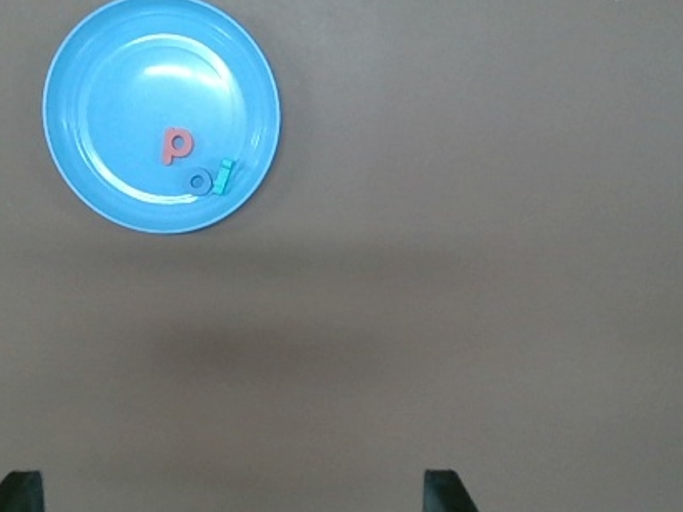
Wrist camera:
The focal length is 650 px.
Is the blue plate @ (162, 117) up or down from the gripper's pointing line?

up

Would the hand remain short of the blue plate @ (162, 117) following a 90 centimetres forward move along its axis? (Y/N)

N

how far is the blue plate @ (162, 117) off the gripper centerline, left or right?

8.9 centimetres left

